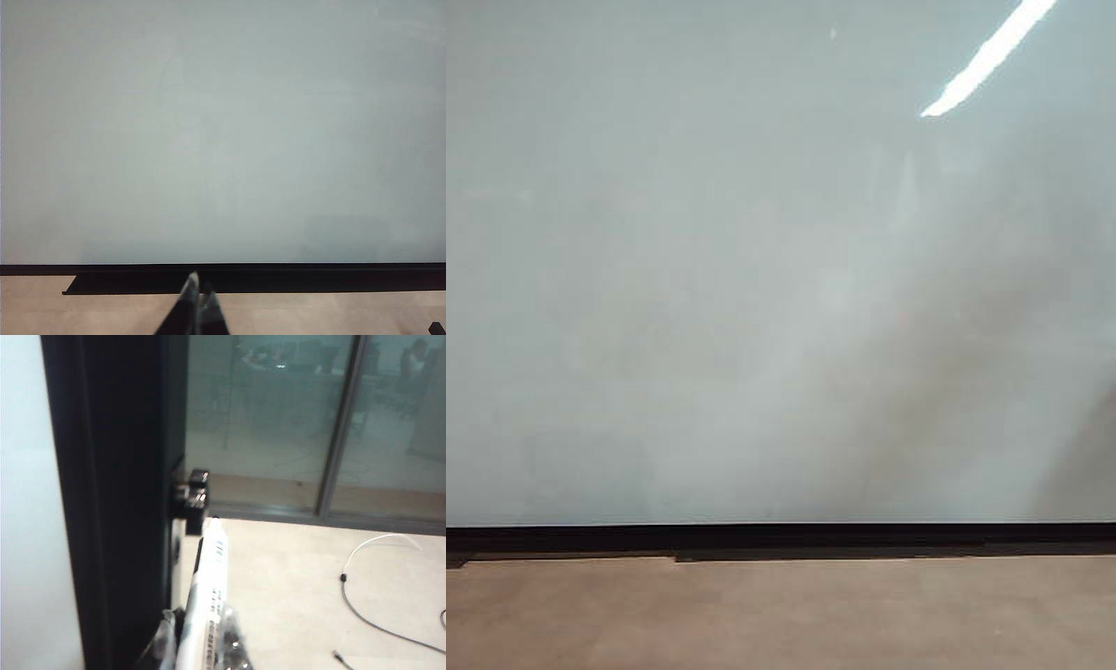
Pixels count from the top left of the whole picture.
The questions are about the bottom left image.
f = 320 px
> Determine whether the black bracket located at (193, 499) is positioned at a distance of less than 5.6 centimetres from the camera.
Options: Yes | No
No
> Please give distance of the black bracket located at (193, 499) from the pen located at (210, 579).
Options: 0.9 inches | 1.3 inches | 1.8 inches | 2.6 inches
1.8 inches
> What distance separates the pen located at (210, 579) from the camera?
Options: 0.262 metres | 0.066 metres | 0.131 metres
0.131 metres
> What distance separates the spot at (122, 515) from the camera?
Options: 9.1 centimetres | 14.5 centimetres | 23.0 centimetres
9.1 centimetres
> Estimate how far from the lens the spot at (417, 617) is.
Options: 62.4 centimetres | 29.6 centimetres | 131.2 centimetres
131.2 centimetres
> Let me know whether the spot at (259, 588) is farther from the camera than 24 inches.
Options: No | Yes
Yes
